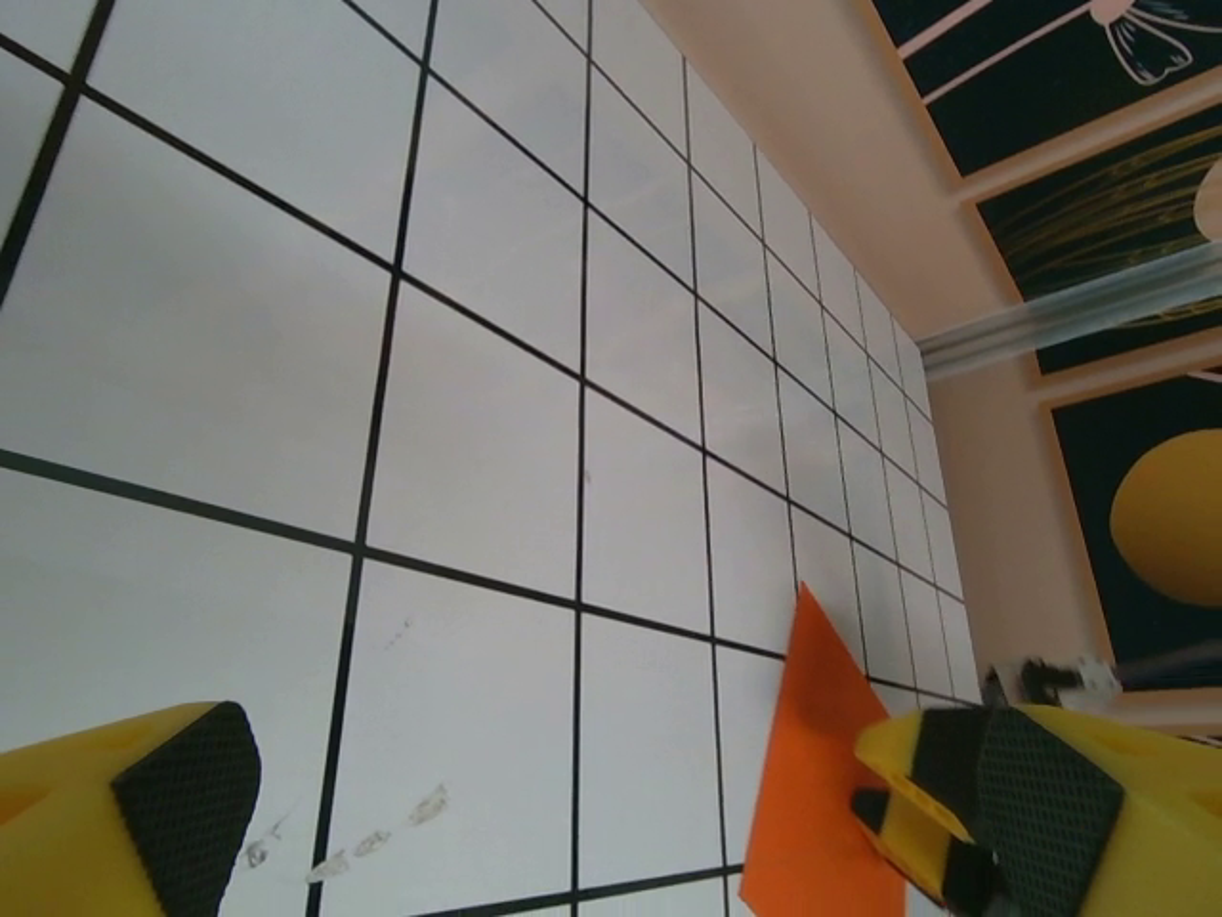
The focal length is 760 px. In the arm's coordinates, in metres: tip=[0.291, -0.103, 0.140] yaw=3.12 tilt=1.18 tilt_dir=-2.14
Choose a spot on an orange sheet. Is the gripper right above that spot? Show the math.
Orange sheet: pixel (821, 765)
Where the gripper would land: (150, 772)
Gap right in the image ≈ 0.355 m
Gap up in the image ≈ 0.023 m
Image right, in the arm's axes = (cos(yaw), sin(yaw)) = (cos(3.12), sin(3.12)) = (-1.000, 0.022)
Image up, in the arm's axes = (-sin(yaw), cos(yaw)) = (-0.022, -1.000)
Move = gap right · image right + gap up · image up = 0.355 · (-1.000, 0.022) + 0.023 · (-0.022, -1.000) = (-0.356, -0.015) m
New position = tip + move = (0.291, -0.103) + (-0.356, -0.015) = (-0.065, -0.118) m
Distance to move = √((-0.356)² + (-0.015)²) = 0.356 m
Lined up (within 0.02 m)? 0.356 ≥ 0.02, so no
